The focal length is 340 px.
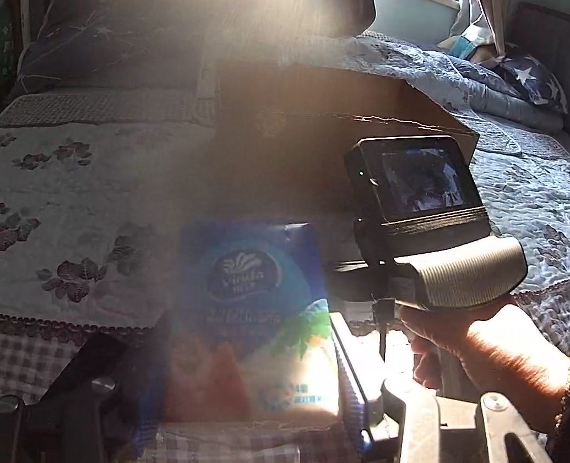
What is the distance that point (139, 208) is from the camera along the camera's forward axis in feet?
1.178

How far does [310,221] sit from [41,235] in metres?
0.307

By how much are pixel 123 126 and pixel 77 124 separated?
0.098 m

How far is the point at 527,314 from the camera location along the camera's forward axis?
29.7 cm

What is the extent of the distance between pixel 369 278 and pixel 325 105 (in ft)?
1.379

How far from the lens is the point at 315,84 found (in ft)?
1.703

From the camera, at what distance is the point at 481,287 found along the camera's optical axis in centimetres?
16.2

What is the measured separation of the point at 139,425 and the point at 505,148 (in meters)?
0.946

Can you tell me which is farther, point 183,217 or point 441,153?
point 183,217

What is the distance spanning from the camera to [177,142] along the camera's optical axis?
509 mm

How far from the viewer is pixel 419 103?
50.4cm

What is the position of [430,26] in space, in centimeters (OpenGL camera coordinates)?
(72.4, 96.7, -129.8)

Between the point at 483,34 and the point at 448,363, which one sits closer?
the point at 448,363

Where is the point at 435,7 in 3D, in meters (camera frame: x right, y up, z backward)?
(0.755, 1.054, -1.243)

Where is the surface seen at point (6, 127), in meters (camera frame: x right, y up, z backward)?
(-0.548, 0.211, -0.481)

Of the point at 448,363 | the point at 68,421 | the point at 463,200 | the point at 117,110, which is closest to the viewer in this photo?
the point at 68,421

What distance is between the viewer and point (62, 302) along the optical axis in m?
0.242

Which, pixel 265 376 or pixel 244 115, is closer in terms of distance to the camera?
pixel 265 376

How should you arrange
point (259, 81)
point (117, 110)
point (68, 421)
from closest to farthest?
point (68, 421) < point (259, 81) < point (117, 110)

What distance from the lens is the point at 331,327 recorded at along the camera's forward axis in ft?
0.365

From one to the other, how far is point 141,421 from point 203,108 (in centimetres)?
65.2

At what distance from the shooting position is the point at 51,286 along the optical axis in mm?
252

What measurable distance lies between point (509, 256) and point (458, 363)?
7.0 centimetres
